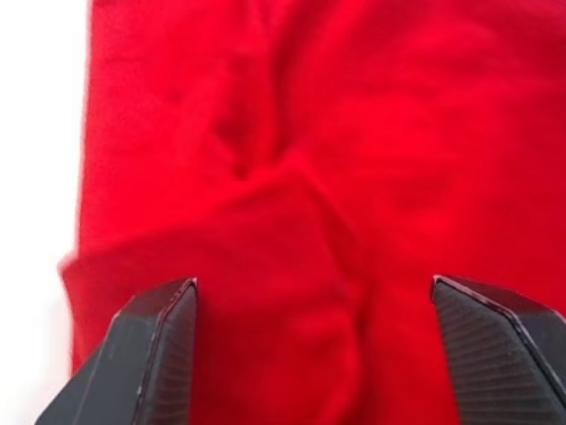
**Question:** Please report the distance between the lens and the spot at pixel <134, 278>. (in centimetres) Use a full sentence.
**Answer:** Along the camera's viewing axis, the spot at pixel <134, 278> is 10.4 cm out.

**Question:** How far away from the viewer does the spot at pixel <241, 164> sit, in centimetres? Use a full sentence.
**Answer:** The camera sees the spot at pixel <241, 164> at a depth of 12.7 cm.

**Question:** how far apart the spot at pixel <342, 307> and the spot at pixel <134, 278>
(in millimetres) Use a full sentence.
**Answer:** As the crow flies, the spot at pixel <342, 307> to the spot at pixel <134, 278> is 41 mm.

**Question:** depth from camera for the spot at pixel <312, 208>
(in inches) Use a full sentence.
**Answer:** Looking through the camera, the spot at pixel <312, 208> is about 4.7 in away.

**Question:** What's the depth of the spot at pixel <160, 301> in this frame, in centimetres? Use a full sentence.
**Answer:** Relative to the camera, the spot at pixel <160, 301> sits at a depth of 8.2 cm.

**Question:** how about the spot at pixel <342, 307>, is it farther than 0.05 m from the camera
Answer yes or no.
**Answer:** Yes

